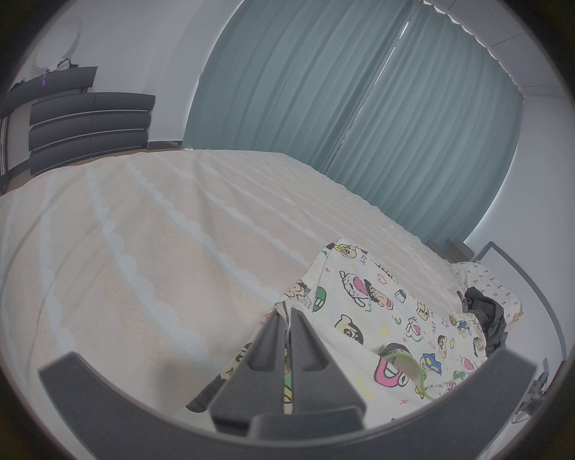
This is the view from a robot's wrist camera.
The depth of the spot at (192, 346) is 78 mm.
The difference in camera distance, the spot at (424, 267) minus the spot at (150, 218), is 309 mm.
Relative to the camera, the spot at (193, 231) sits at a depth of 159 mm.
Measured from the camera, the spot at (356, 162) sits behind the spot at (238, 343) by 1064 mm.
The distance between the lens and the spot at (250, 174) is 393 mm.
